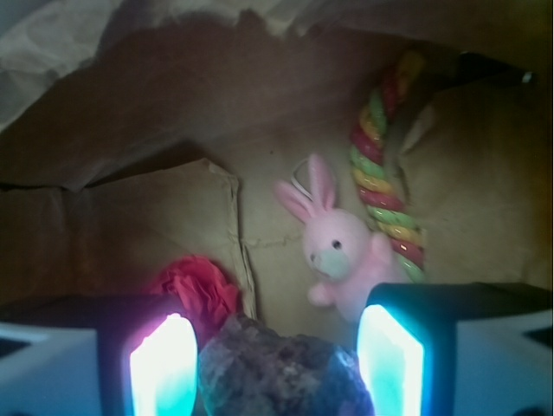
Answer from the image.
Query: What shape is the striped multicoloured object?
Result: A long twisted stick
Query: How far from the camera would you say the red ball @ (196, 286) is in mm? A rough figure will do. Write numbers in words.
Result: one hundred thirty-eight millimetres
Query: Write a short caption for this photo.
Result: A gripper reaches toward a grey, rough lump near a pink bunny toy and a colourful twisted stick.
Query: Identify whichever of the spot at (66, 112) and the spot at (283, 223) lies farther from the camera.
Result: the spot at (283, 223)
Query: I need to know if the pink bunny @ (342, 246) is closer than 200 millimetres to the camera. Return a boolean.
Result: true
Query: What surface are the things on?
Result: Brown paper or cardboard
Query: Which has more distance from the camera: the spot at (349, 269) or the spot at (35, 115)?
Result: the spot at (349, 269)
